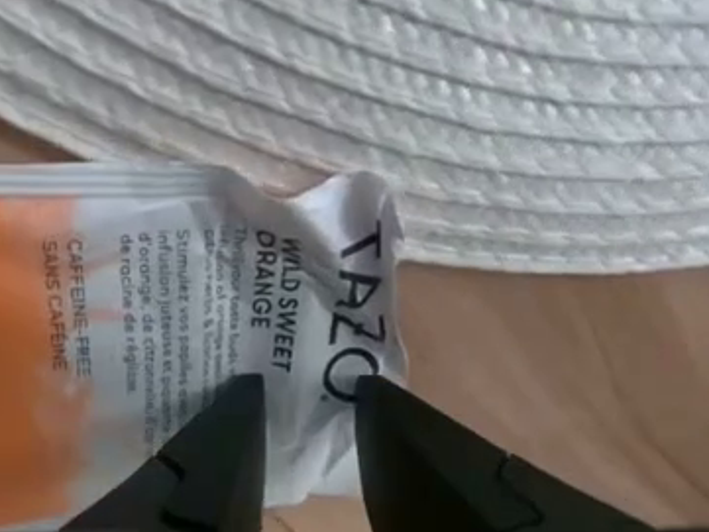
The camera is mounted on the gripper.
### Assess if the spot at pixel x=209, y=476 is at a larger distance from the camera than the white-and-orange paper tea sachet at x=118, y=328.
Nope.

